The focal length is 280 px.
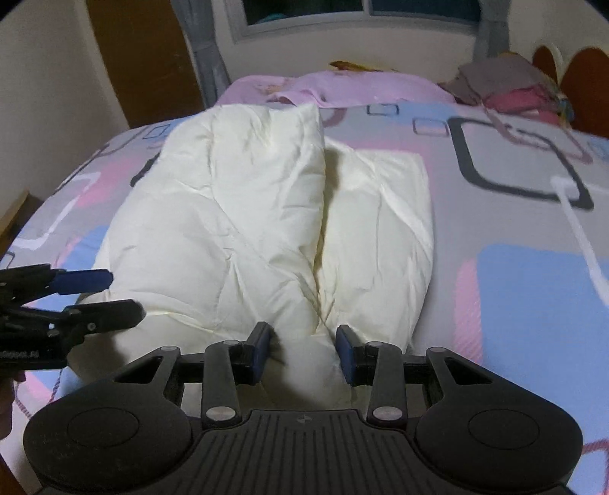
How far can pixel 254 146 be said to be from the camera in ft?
0.61

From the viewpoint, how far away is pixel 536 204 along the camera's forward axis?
0.911ft

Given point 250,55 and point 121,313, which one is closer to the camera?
point 121,313

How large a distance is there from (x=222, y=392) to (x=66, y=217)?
0.60 meters

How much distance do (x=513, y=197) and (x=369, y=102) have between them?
1.257ft

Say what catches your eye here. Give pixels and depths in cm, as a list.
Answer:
- garment [235,213]: 15.5 cm

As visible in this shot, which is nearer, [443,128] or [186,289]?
[186,289]

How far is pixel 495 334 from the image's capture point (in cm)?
19.1

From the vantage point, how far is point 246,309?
138 millimetres

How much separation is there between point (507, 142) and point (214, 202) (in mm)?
502

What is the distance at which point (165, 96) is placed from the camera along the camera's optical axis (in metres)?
1.75

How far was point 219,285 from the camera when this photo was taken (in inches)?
5.63

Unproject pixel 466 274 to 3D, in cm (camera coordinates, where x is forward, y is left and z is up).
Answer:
(23.3, -14.8, -1.1)

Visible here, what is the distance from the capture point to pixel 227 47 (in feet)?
4.87

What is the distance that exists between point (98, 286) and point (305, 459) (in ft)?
0.69

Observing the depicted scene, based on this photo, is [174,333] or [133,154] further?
[133,154]

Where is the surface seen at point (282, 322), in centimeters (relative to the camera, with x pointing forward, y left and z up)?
(13.1, 1.1, -2.8)

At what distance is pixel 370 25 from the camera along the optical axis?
4.198 ft
